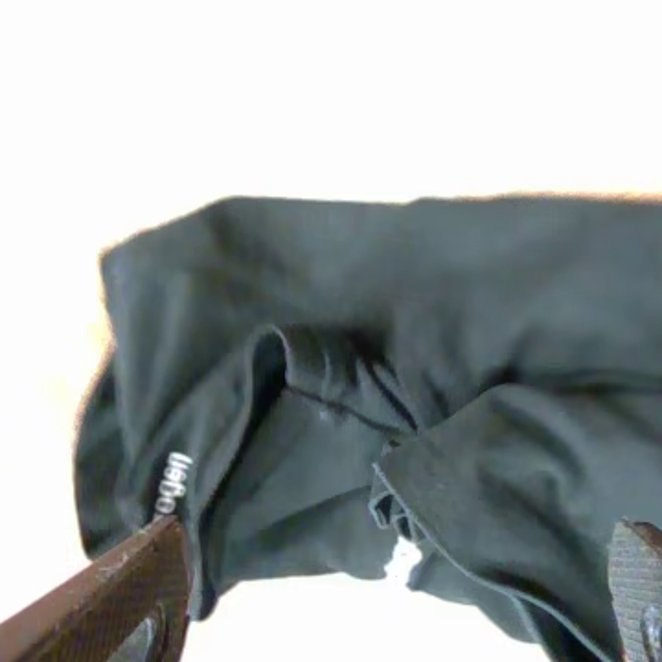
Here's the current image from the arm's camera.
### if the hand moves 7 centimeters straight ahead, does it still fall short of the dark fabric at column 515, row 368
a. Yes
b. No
a

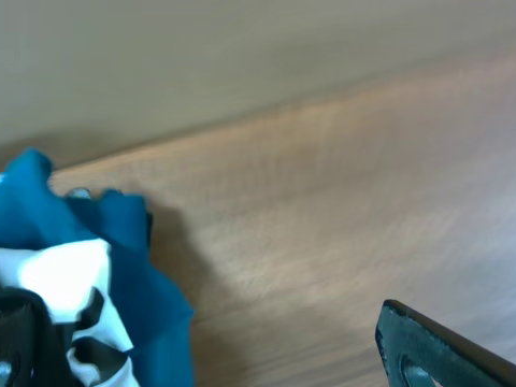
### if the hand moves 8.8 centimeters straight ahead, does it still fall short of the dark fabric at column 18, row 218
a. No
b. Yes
b

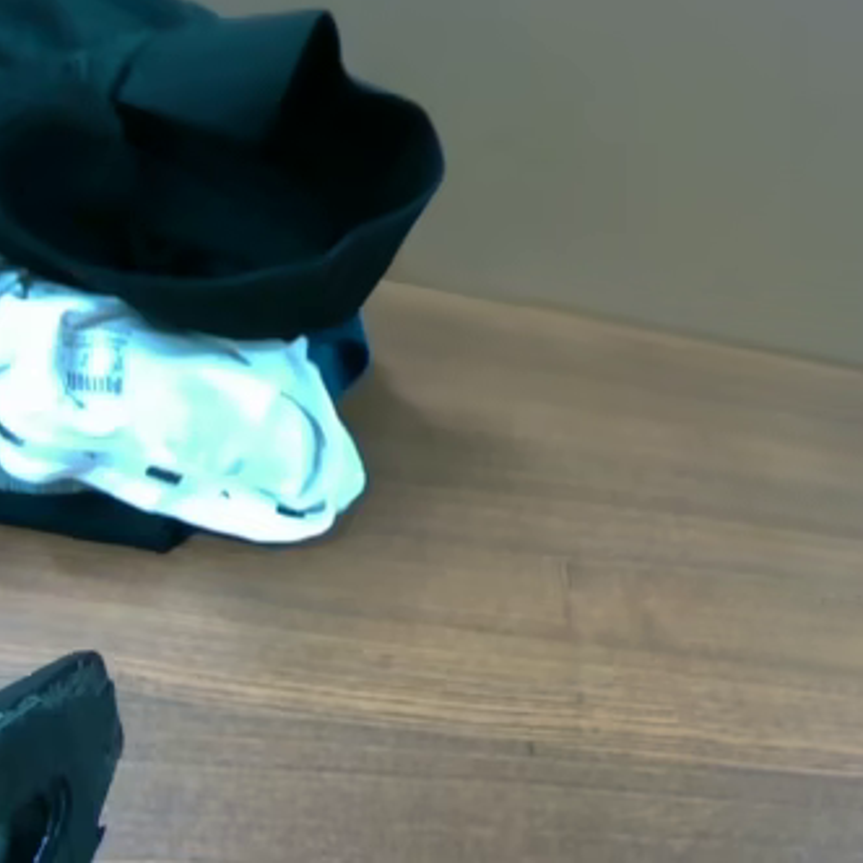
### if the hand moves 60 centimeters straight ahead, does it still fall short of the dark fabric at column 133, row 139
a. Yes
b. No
b

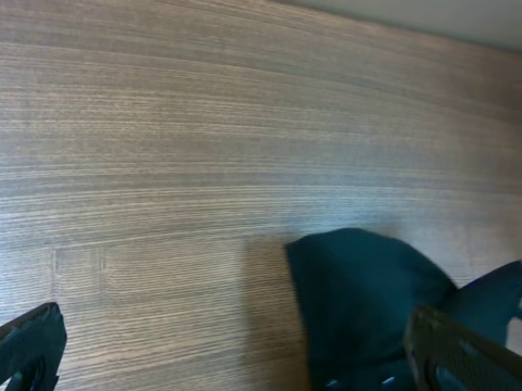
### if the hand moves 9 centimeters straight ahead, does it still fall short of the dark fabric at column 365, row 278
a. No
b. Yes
b

